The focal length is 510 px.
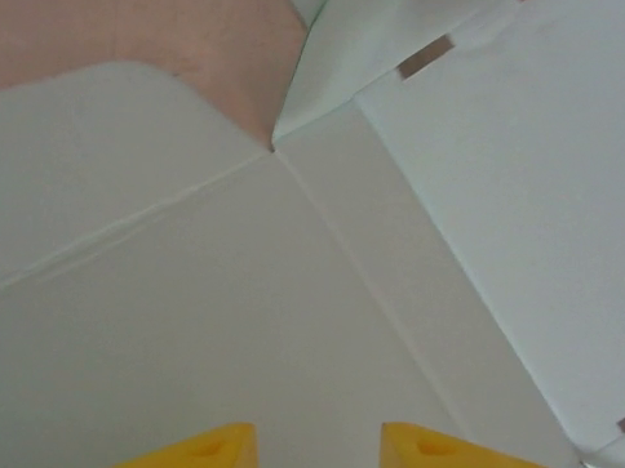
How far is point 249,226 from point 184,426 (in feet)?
0.174

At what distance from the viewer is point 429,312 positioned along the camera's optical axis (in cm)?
16.7

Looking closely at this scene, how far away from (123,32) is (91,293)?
68 mm

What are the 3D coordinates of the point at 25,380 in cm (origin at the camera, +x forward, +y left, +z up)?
(9.8, 5.7, -2.9)

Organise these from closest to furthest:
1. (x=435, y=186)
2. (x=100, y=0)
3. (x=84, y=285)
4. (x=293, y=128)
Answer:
(x=84, y=285) → (x=100, y=0) → (x=293, y=128) → (x=435, y=186)

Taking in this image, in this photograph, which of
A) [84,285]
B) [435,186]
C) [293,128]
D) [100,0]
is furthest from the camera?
[435,186]

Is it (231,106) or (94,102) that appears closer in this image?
(94,102)

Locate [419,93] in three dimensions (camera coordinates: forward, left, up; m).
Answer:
(0.184, -0.038, 0.050)

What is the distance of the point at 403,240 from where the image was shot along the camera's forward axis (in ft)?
0.555

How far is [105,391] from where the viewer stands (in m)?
0.106

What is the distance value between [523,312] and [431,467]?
134mm

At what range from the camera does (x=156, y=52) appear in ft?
0.445

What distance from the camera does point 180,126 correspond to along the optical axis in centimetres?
13.3

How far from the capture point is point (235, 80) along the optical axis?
148 mm

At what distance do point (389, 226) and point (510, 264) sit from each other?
54mm

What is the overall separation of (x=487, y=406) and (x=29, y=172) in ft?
0.506

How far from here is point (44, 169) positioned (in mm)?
112

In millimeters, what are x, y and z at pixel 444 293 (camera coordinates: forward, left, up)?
(174, -46, -21)

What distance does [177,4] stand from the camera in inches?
5.65

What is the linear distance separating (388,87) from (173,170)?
91 millimetres

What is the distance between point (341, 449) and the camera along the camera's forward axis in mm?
134

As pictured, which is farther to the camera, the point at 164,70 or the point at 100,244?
the point at 164,70

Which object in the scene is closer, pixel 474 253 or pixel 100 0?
pixel 100 0
